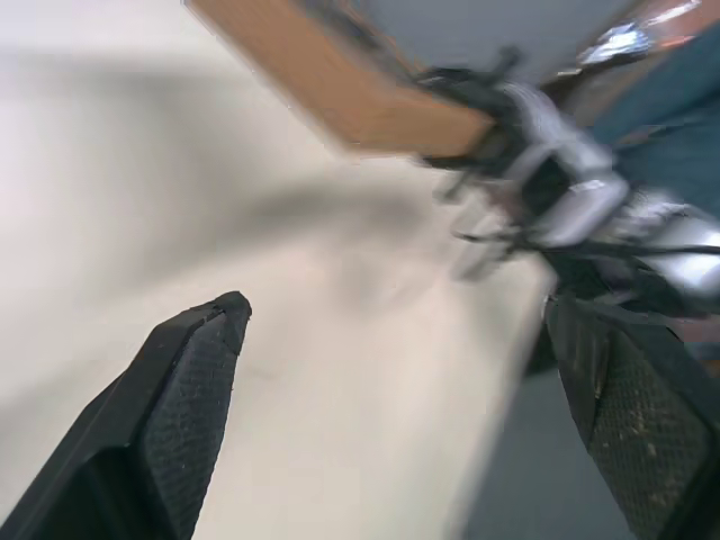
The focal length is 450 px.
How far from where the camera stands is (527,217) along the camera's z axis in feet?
0.892

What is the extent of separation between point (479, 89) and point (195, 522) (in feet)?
0.813

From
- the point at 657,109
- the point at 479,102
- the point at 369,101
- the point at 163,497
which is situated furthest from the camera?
the point at 657,109

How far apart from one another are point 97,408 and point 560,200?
0.841 feet

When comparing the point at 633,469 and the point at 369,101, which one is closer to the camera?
the point at 633,469

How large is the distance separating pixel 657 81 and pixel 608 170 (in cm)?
84.1

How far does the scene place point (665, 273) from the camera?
306 mm

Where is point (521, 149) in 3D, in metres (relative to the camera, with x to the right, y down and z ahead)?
(0.099, -0.076, 0.272)

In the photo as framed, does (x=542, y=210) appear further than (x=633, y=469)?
Yes

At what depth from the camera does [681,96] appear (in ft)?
2.844

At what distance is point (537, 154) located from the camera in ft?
0.890

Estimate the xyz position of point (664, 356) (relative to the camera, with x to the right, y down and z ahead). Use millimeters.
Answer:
(47, 13, 68)

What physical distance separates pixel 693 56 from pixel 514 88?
84.5 cm

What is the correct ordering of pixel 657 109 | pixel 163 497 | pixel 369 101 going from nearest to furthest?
1. pixel 163 497
2. pixel 369 101
3. pixel 657 109

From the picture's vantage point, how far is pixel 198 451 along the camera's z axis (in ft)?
0.239

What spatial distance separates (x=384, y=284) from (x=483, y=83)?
0.643ft

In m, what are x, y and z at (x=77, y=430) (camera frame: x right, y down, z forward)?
(-0.039, 0.022, 0.060)

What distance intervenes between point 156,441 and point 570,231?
250mm

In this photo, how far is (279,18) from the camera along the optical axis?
143mm

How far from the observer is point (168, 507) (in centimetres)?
6.3

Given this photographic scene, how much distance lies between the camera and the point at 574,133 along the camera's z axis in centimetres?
27.0

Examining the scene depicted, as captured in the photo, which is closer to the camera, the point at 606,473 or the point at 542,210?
the point at 606,473

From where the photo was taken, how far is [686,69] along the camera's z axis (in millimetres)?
850
